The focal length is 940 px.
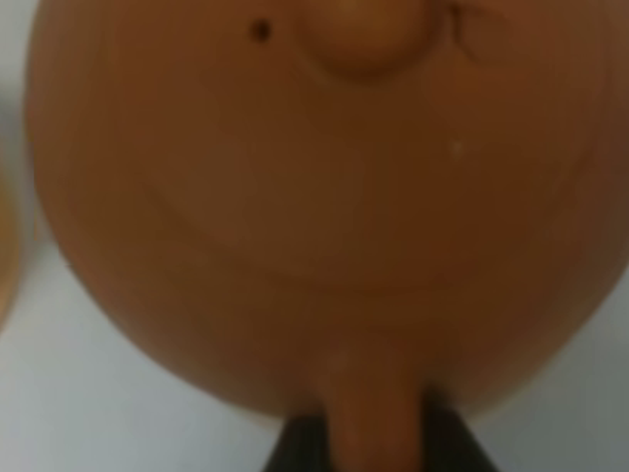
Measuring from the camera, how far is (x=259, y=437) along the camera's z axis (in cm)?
19.6

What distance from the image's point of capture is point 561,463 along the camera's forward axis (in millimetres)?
196

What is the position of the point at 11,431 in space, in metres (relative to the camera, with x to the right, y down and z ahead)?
(-0.060, 0.039, 0.189)

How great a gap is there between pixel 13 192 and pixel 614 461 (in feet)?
0.450

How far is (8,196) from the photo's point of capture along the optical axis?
0.197 meters

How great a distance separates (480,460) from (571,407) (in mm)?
104

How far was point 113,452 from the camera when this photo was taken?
0.624 feet

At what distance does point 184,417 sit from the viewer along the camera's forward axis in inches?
7.64

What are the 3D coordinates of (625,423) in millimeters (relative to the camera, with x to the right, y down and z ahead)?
(66, 39, 199)

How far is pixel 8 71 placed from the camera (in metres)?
0.204

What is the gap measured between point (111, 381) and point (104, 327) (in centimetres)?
1.1

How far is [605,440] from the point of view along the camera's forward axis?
19.8 cm

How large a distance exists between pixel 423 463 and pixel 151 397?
0.336 ft

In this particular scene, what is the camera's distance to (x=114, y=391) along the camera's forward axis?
19.3 cm

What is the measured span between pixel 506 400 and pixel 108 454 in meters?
0.081

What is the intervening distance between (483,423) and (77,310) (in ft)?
0.288

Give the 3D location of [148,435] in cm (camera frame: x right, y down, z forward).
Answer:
(-3.3, 4.0, 19.2)

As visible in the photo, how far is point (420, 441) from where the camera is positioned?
0.345 ft
